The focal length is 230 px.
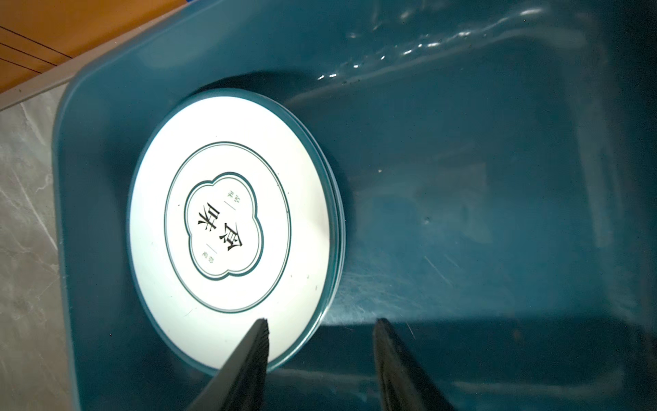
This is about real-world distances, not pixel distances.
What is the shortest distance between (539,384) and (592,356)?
0.030 metres

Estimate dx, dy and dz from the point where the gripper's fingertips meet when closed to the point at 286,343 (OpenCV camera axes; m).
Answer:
(-0.020, 0.031, 0.044)

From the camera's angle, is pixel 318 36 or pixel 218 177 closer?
pixel 318 36

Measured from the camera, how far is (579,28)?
11.8 centimetres

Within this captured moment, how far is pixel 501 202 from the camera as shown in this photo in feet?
0.448

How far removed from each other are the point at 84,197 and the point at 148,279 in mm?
73

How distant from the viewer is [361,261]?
0.162 m

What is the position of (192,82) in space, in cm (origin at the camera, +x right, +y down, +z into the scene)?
(-9.3, -7.9, 16.6)

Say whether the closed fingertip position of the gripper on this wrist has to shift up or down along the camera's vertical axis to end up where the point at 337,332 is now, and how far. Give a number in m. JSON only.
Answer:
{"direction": "down", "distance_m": 0.040}

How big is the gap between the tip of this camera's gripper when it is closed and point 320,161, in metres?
0.079

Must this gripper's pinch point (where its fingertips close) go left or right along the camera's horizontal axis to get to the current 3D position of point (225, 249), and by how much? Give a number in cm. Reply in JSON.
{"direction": "left", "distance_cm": 6.9}

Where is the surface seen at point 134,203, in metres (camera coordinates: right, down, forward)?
(-0.152, 0.004, 0.188)

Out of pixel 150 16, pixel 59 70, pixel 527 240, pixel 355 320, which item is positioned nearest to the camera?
pixel 527 240

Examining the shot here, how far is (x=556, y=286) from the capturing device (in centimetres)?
12.8

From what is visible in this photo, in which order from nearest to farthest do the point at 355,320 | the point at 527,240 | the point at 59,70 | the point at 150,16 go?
1. the point at 527,240
2. the point at 355,320
3. the point at 150,16
4. the point at 59,70

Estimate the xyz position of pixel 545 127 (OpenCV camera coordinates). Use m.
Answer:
(0.126, -0.038, 0.129)

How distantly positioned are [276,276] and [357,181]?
82 millimetres

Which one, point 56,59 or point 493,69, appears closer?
point 493,69

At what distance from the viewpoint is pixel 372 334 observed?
0.160 metres

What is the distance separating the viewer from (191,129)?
172 millimetres

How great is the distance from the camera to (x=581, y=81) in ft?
0.401

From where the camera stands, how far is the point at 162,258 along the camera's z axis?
0.620ft

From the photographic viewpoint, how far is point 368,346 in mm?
161

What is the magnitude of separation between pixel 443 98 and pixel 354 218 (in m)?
0.092

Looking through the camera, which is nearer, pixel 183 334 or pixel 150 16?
pixel 183 334

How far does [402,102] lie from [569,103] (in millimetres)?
87

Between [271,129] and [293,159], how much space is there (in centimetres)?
2.4
